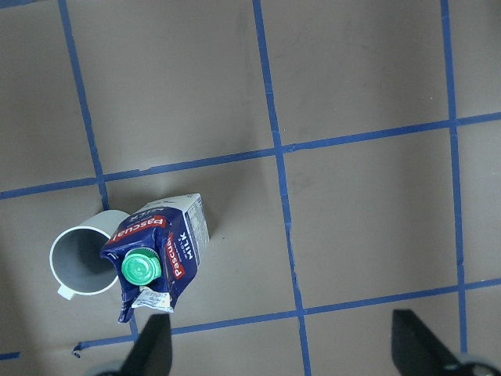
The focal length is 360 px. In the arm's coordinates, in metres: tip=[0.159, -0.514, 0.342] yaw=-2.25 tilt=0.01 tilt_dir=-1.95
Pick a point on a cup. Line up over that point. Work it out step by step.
Cup: at (82, 273)
Where the gripper would land: (259, 202)
Gap right in the image: about -0.225 m
Gap up in the image: about -0.076 m
Image right, in the arm's axes = (cos(yaw), sin(yaw)) = (cos(-2.25), sin(-2.25)) = (-0.628, -0.778)
Image up, in the arm's axes = (-sin(yaw), cos(yaw)) = (0.778, -0.628)
Move = gap right * image right + gap up * image up = -0.225 * (-0.628, -0.778) + (-0.076) * (0.778, -0.628) = (0.082, 0.223) m
Goal = tip + move = (0.159, -0.514) + (0.082, 0.223) = (0.241, -0.291) m
Length of the move = sqrt(0.082^2 + 0.223^2) = 0.238 m
Lined up before moving (within 0.02 m)? 0.238 >= 0.02, so no
